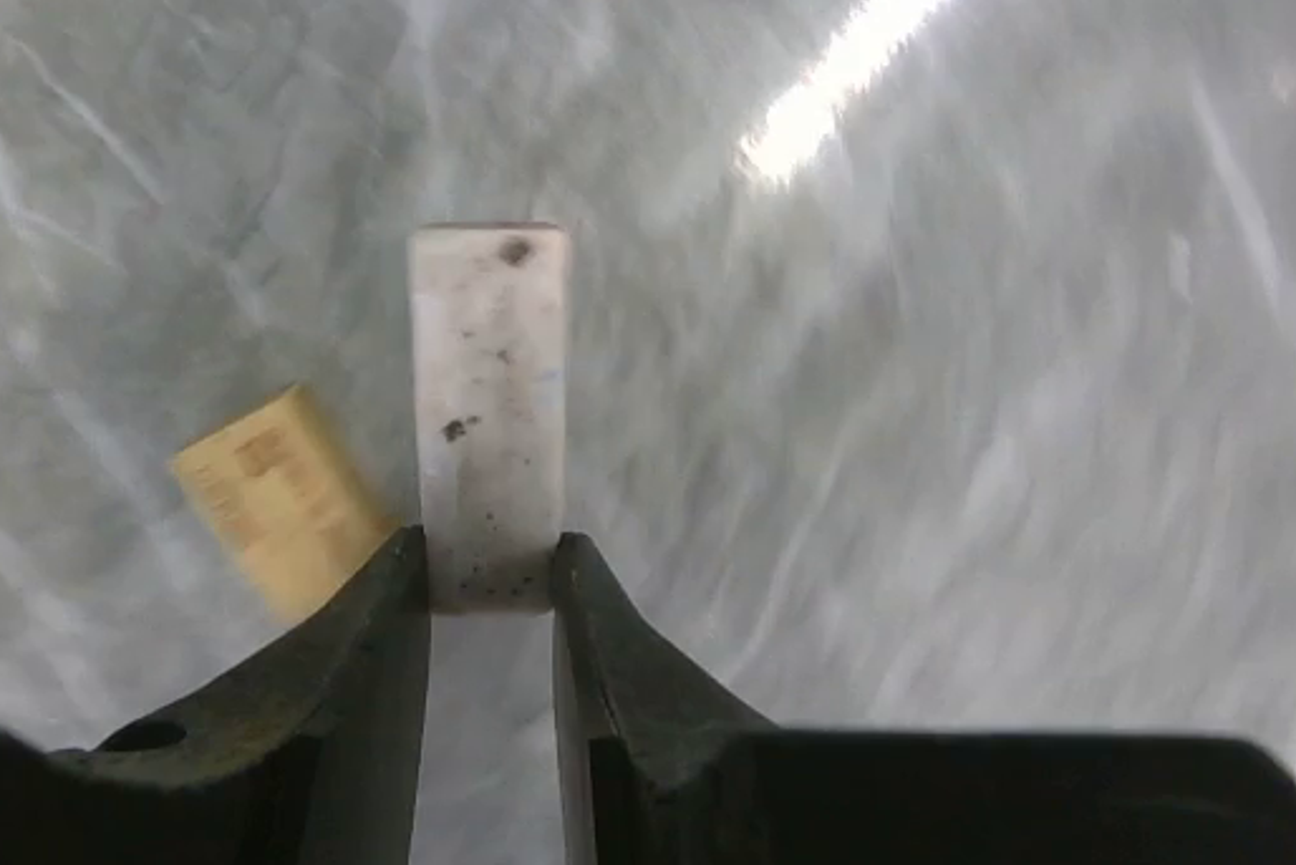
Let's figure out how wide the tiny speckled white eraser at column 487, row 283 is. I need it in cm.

2.0

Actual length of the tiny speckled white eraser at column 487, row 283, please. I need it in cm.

5.5

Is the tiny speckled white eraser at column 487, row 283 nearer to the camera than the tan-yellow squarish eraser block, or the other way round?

tiny speckled white eraser

